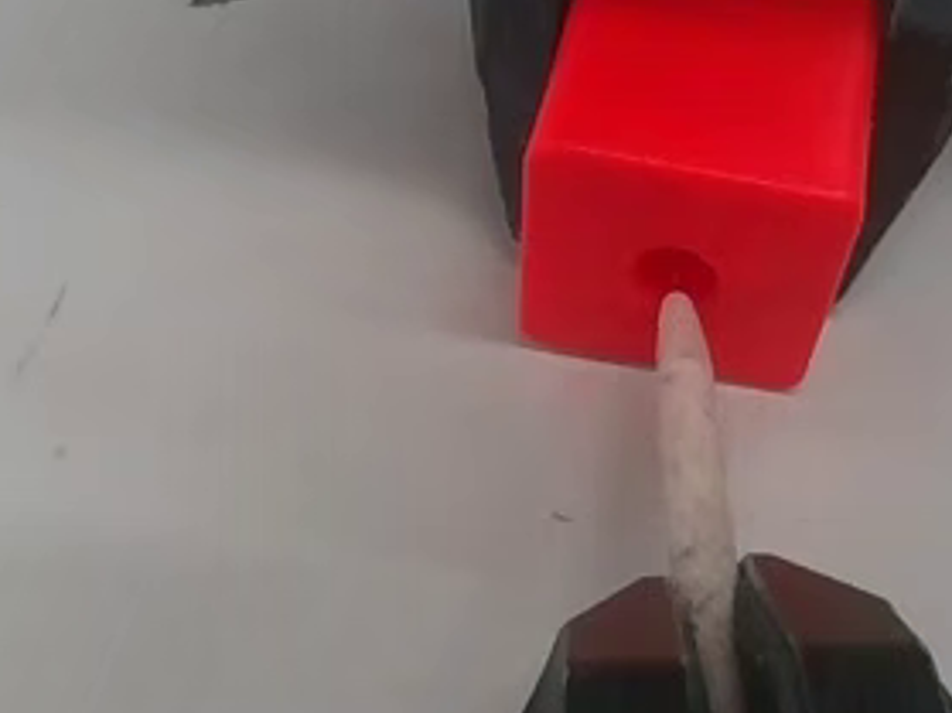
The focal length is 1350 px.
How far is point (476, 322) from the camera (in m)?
0.133
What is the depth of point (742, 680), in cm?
8.9
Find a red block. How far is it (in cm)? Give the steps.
Location: (701, 148)
Opposite edges: (534, 132), (863, 193)
Size in the image = √((863 - 534)² + (193 - 132)²) = 335 px
Actual size ≈ 2.8 cm
Depth = focal length × actual size / size in the image = 1350 × 2.8 / 335 = 11.3 cm
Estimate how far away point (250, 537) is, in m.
0.121
